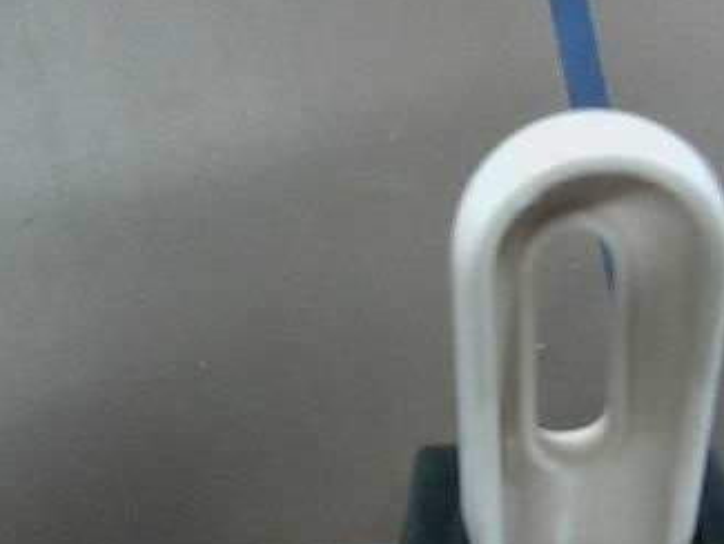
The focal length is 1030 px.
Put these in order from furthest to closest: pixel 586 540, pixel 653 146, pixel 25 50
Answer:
1. pixel 25 50
2. pixel 586 540
3. pixel 653 146

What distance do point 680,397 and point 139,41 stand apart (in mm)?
161

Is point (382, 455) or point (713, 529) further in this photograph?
point (382, 455)

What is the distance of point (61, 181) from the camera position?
24.4cm

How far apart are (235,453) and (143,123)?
3.11 inches

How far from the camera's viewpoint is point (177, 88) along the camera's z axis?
0.24 meters

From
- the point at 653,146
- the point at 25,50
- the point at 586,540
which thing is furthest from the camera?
the point at 25,50

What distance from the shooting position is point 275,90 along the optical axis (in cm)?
24.4

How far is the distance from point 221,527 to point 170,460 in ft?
0.07

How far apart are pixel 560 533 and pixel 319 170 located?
0.12m

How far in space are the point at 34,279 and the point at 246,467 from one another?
6.4 cm

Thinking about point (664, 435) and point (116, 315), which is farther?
point (116, 315)

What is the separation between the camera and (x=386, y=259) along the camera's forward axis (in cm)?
24.5

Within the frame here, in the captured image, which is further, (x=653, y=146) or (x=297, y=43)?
(x=297, y=43)

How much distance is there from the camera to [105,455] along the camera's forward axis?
24.6 centimetres

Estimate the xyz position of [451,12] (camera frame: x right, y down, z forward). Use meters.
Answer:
(0.021, -0.062, 0.244)

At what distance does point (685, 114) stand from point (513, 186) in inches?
5.52

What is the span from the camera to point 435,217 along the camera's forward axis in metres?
0.24

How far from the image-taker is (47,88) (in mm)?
244

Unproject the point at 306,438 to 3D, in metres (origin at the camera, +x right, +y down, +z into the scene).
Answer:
(-0.013, 0.039, 0.246)

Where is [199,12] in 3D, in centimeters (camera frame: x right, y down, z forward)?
(-3.7, -6.0, 24.4)

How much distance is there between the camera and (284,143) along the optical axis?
244 mm

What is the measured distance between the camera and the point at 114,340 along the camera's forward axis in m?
0.24
